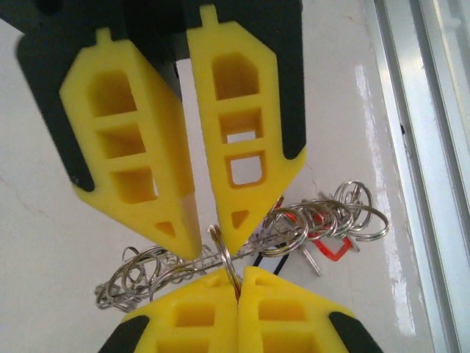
The red tag at x=332, y=248 lies to the gripper's right.
The distance from the fingertips to the aluminium rail at x=426, y=147 is 9.0 in.
